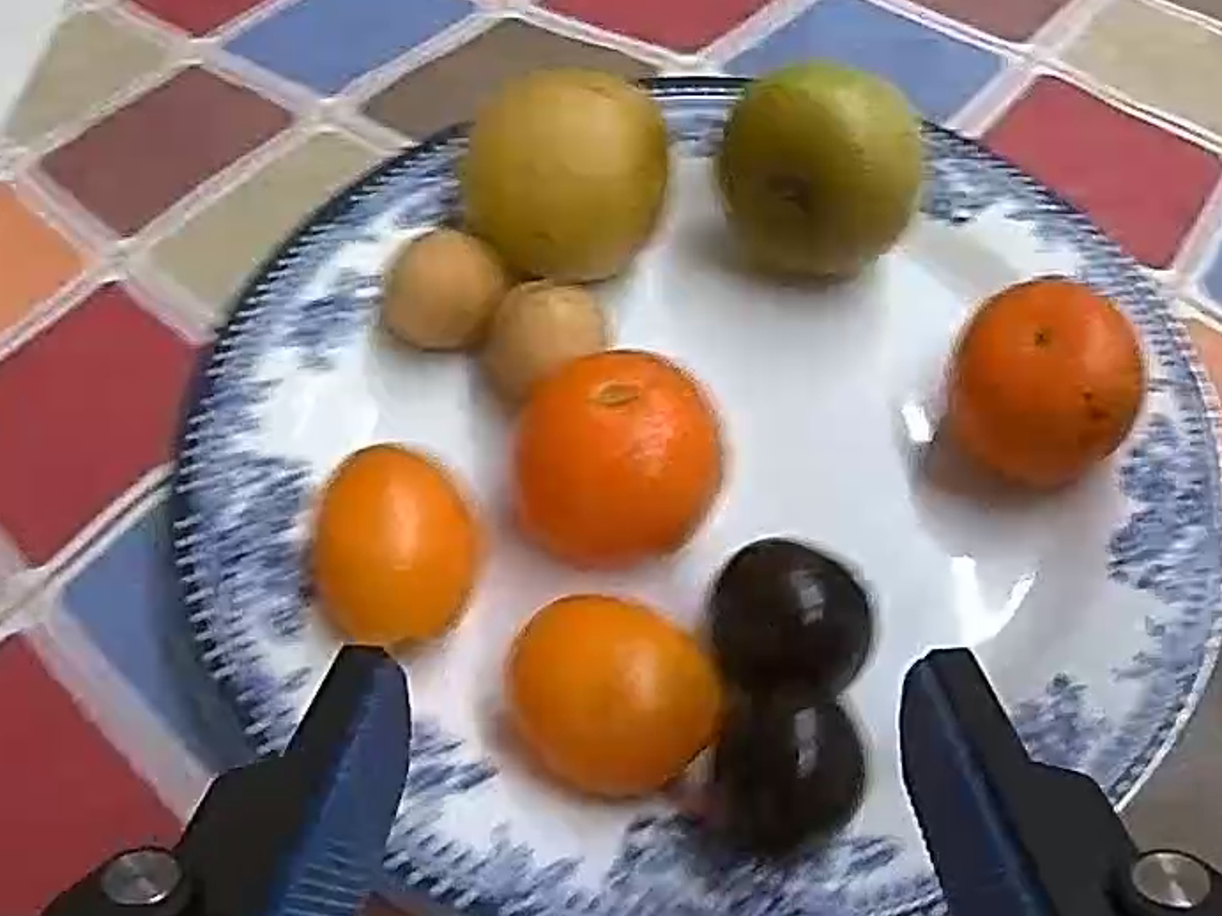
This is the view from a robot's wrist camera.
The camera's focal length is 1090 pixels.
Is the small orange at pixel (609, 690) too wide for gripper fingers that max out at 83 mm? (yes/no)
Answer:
no
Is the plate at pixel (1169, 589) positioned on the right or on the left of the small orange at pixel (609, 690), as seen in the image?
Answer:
right
